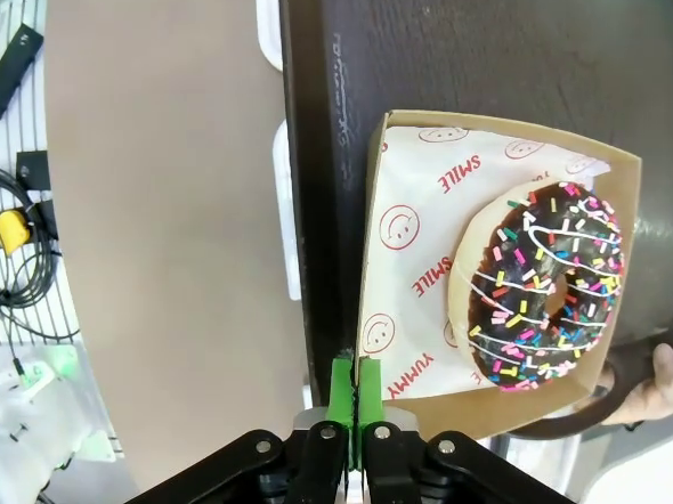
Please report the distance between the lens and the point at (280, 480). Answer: Approximately 9.2 centimetres.
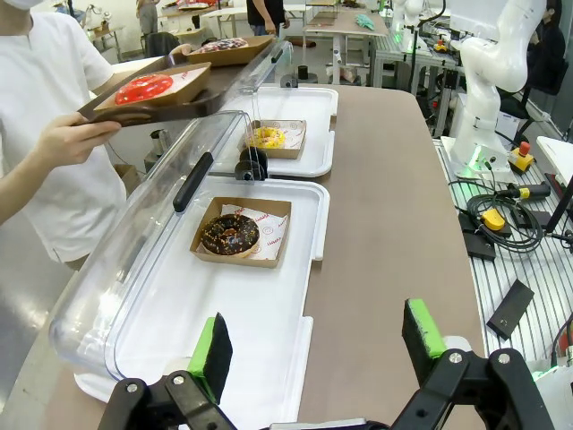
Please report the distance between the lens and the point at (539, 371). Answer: Approximately 42.5 centimetres.
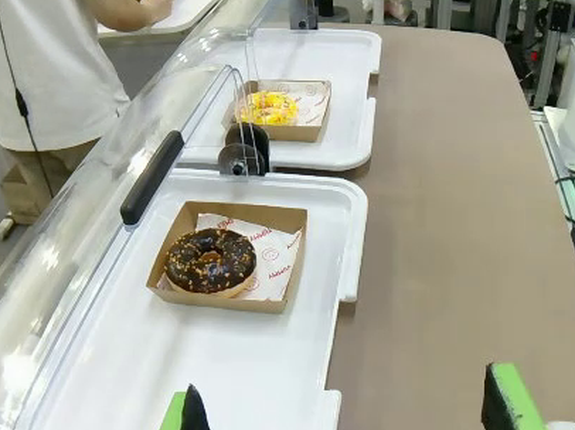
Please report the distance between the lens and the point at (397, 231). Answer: Approximately 57.1 centimetres.
